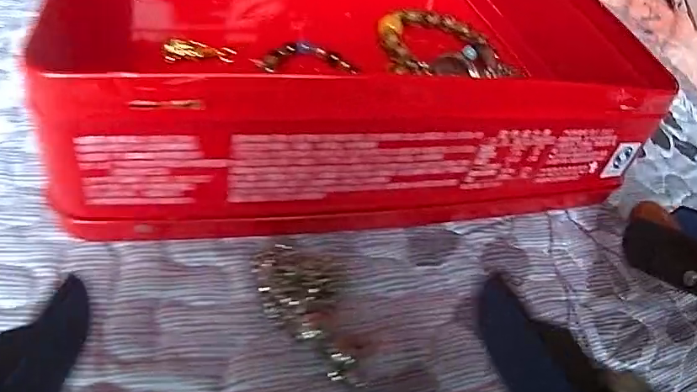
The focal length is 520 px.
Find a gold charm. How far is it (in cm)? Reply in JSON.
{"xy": [177, 47], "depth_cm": 23.9}
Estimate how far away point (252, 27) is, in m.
0.28
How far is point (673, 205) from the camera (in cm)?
22.0
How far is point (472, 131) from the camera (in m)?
0.16
